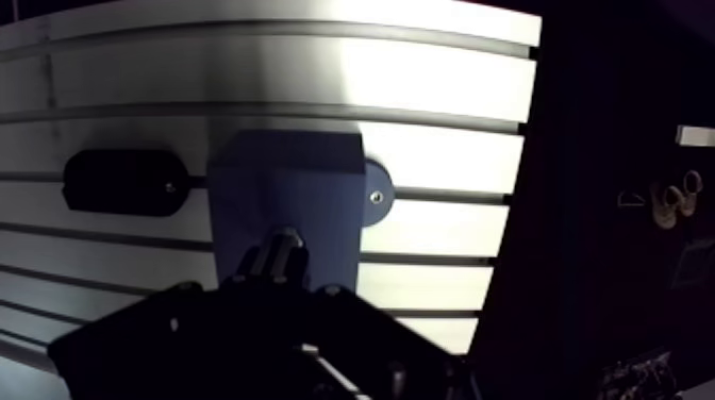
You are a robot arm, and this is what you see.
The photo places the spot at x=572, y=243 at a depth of 1413mm.
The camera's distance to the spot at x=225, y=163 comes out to 183mm.
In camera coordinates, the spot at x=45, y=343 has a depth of 341mm.
